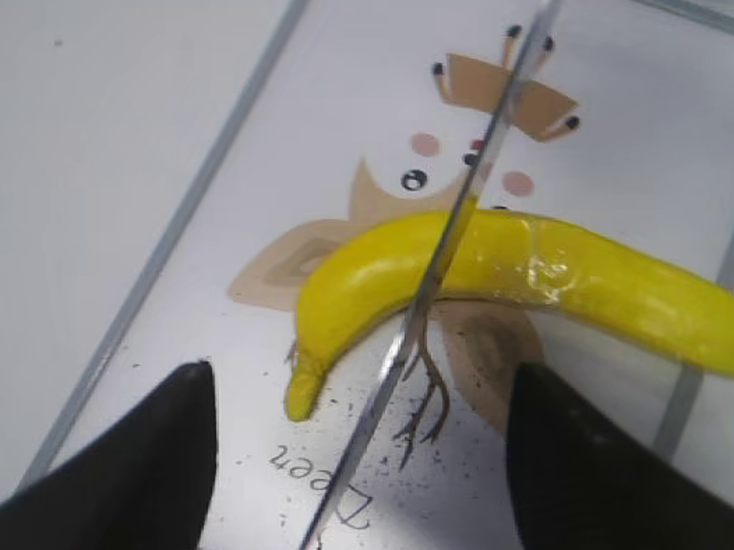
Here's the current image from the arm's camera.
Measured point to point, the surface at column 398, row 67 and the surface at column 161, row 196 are 122 millimetres apart.
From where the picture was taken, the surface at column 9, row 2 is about 332 millimetres away.
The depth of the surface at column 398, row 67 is 304 millimetres.
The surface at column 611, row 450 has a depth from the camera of 92 millimetres.
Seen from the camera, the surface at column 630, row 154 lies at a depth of 290 millimetres.
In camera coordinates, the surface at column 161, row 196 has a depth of 306 millimetres.
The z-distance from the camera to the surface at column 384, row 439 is 274 millimetres.
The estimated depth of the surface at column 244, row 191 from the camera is 299 millimetres.
